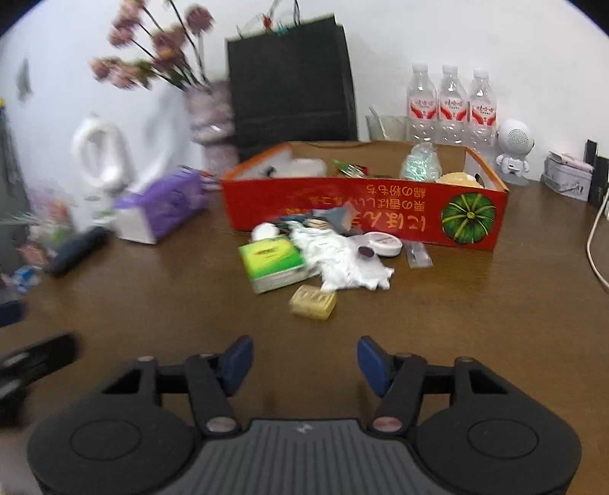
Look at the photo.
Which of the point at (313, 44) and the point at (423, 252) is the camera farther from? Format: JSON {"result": "point at (313, 44)"}
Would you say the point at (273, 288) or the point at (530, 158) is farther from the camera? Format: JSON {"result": "point at (530, 158)"}
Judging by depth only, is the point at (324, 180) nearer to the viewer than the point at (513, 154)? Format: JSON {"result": true}
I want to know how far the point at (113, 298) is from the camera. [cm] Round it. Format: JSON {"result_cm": 28}
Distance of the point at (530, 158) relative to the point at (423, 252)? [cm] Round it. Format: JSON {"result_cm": 49}
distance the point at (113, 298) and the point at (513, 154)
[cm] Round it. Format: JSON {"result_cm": 71}
